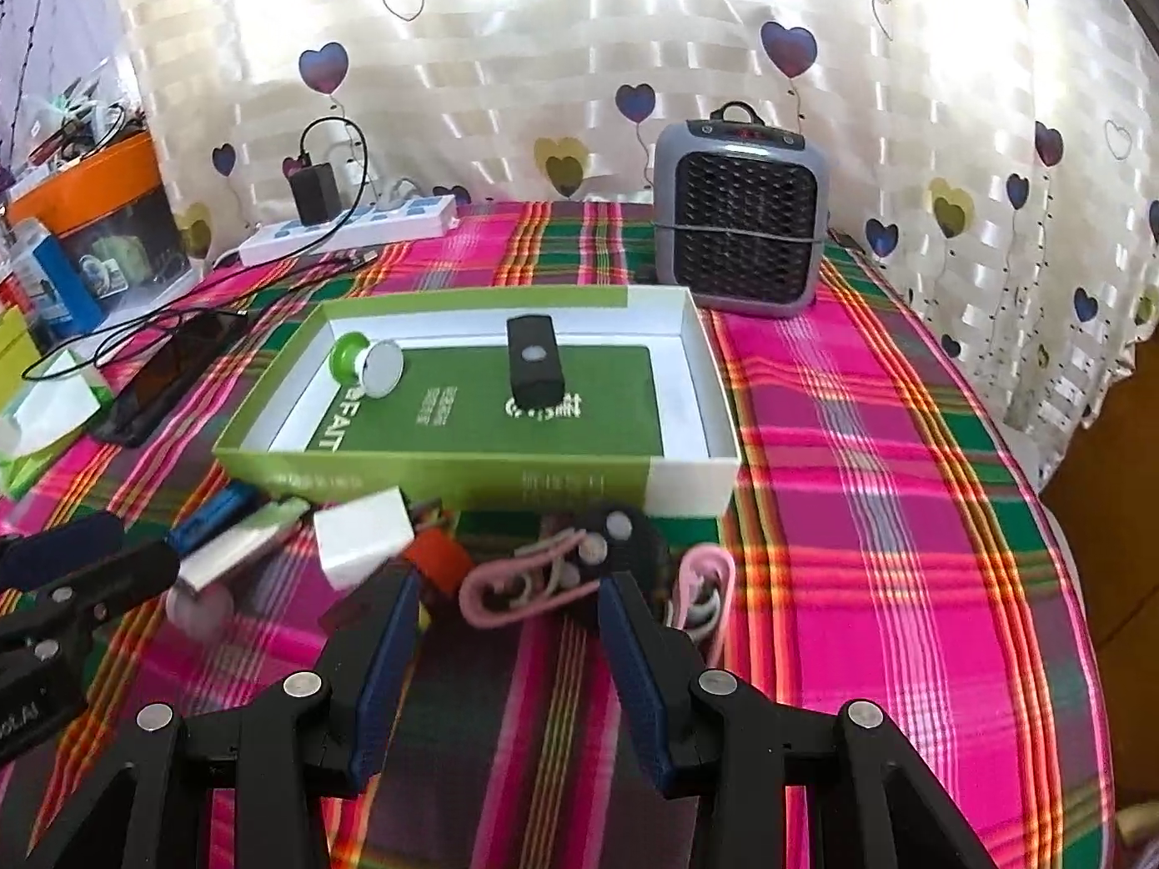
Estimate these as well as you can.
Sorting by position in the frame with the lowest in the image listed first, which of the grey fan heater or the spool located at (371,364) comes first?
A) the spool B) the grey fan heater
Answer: A) the spool
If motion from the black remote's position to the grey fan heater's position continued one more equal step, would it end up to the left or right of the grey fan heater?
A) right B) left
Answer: A) right
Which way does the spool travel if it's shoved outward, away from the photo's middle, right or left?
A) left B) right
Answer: A) left
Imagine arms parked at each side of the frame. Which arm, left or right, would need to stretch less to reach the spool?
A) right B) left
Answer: B) left
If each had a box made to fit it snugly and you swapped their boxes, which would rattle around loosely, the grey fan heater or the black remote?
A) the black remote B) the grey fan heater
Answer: A) the black remote
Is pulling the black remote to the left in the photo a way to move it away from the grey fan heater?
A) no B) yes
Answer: B) yes
